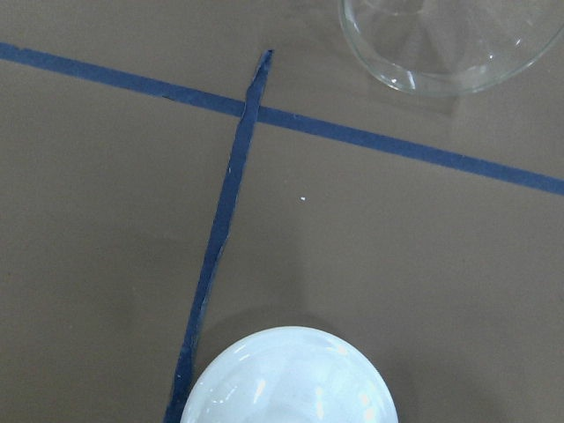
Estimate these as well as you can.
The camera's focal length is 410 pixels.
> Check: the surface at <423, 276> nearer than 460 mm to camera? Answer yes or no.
Yes.
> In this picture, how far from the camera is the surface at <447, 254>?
About 235 mm.
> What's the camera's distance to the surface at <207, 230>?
About 225 mm.
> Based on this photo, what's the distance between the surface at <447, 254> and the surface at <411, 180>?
About 47 mm.
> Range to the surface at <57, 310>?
About 213 mm.
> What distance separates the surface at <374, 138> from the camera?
About 240 mm.
